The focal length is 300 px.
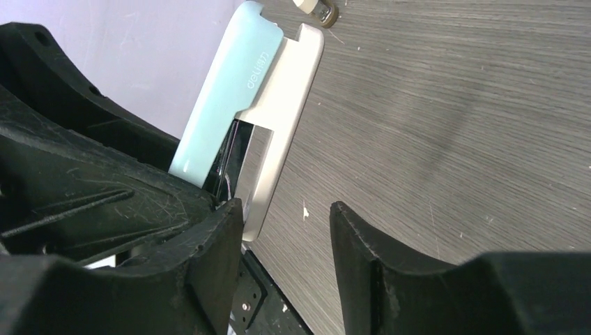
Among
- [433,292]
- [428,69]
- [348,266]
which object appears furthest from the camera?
[428,69]

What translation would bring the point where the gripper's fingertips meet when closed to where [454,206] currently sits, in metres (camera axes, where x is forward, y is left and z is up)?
(0.081, -0.128, -0.009)

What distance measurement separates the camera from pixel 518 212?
20.1 centimetres

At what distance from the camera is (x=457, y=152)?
0.768 ft

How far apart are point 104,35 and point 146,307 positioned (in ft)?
1.886

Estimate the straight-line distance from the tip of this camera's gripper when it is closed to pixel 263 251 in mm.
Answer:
265

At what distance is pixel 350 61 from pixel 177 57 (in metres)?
0.384

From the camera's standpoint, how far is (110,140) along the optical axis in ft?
0.501

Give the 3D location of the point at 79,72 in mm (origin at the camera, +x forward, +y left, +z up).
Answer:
(154, 110, 51)

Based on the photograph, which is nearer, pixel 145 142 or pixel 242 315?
pixel 145 142

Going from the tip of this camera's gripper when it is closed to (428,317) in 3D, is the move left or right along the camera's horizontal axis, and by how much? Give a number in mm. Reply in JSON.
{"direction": "right", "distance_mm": 26}

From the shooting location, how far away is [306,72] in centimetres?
11.9

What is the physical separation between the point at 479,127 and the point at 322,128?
0.161 meters

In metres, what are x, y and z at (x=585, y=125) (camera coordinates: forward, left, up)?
(0.182, -0.179, 0.028)

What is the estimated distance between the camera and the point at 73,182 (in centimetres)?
11.7

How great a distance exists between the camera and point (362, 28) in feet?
1.046

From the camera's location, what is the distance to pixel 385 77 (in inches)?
11.42

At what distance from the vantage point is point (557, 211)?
186mm

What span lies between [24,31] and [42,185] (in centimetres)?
7.6

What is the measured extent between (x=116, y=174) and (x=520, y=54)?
26.2 cm

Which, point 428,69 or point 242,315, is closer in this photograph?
point 428,69

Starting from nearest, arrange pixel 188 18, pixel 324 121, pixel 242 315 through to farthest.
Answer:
pixel 324 121
pixel 242 315
pixel 188 18

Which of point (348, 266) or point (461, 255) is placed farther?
point (461, 255)

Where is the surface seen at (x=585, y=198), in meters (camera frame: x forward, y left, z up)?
(0.178, -0.175, -0.016)

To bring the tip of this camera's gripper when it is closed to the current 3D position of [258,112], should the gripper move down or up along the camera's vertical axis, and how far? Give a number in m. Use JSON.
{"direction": "up", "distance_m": 0.042}

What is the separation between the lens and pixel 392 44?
0.950ft

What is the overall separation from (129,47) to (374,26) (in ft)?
1.398
